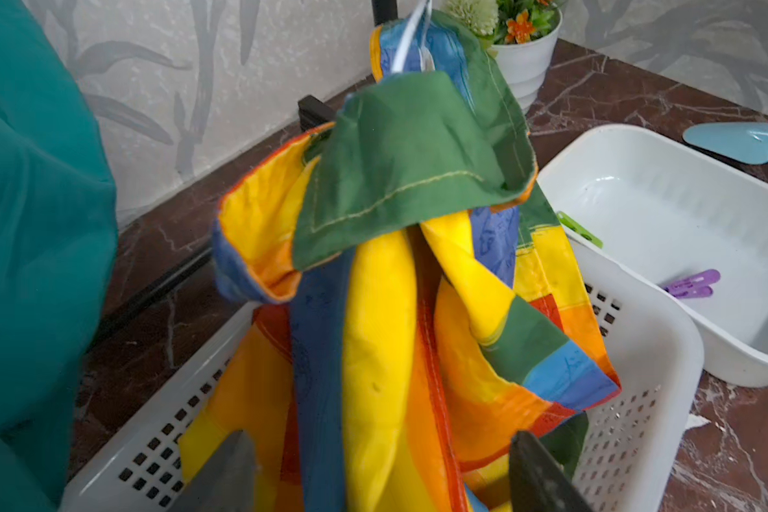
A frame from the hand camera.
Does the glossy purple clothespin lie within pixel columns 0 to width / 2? No
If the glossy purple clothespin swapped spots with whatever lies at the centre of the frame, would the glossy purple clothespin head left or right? Left
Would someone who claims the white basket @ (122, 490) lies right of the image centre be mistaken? Yes
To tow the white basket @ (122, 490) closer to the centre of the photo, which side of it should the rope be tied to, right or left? Right
